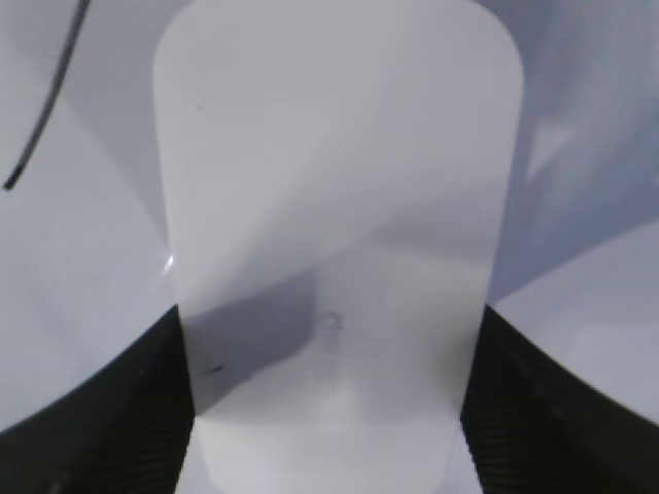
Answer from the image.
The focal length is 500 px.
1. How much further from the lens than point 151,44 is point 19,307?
4.7 centimeters
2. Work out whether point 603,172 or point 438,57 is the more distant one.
point 603,172
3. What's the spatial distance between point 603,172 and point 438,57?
6.6 centimeters
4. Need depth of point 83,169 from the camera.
13.5 centimeters
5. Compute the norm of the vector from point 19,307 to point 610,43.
18.2 centimeters
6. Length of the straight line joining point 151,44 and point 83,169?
4.0 centimeters
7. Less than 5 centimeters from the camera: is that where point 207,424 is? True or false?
false
